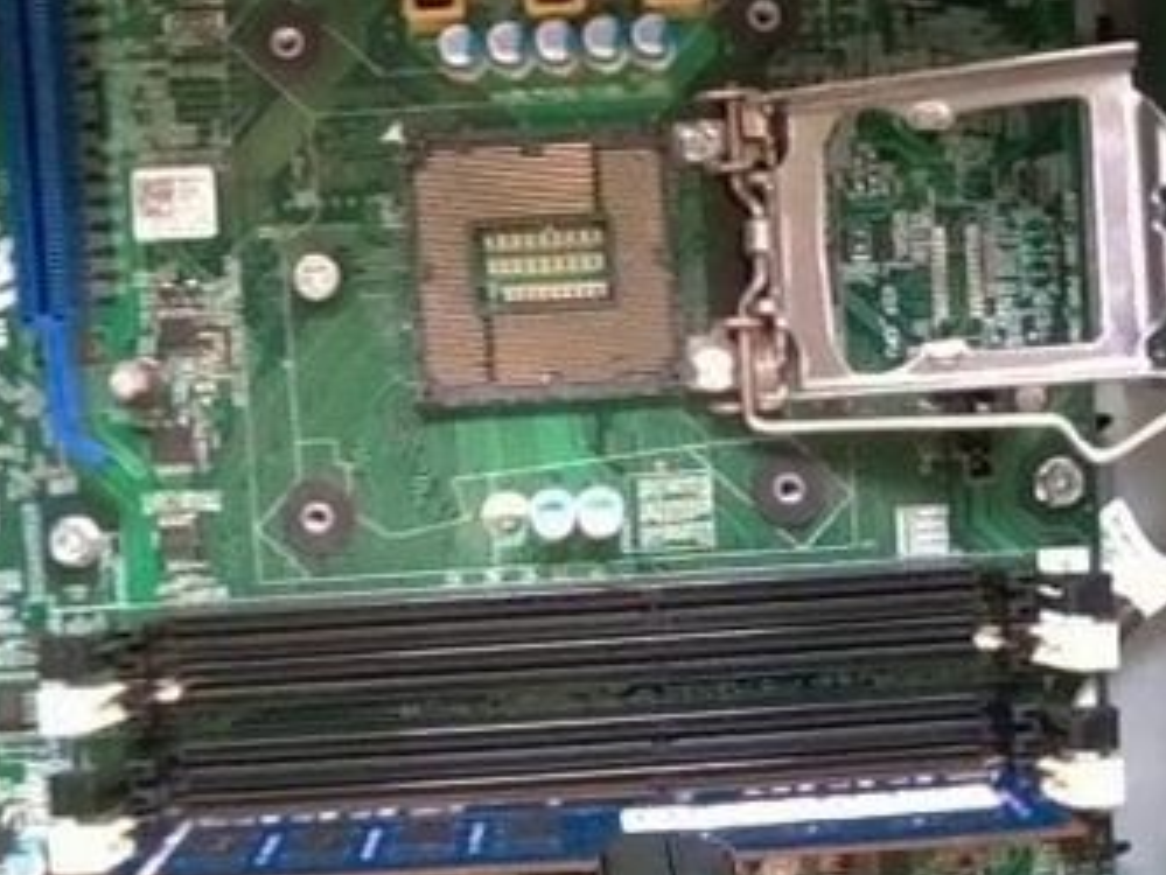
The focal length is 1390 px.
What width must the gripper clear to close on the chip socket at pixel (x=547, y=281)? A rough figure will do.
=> Something like 4 cm.
